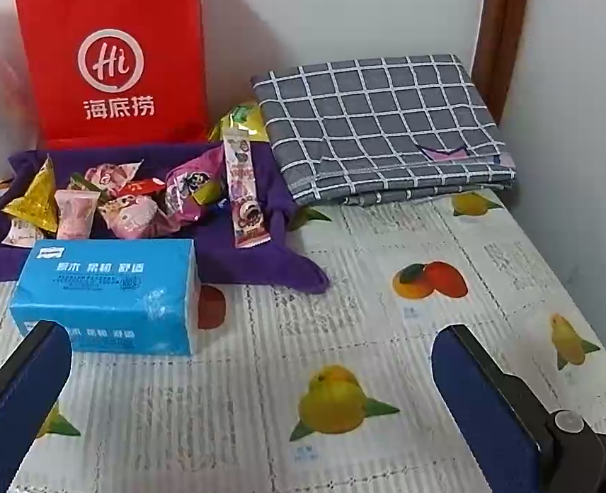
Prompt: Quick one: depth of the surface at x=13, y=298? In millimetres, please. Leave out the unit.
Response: 301

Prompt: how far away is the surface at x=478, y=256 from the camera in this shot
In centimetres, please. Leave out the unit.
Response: 46.3

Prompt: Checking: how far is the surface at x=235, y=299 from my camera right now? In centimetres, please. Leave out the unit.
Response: 39.9

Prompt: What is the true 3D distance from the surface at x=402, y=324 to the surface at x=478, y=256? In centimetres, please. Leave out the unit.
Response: 14.2

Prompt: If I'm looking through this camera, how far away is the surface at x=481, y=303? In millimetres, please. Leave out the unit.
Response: 409

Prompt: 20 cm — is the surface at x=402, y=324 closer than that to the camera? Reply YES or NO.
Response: NO

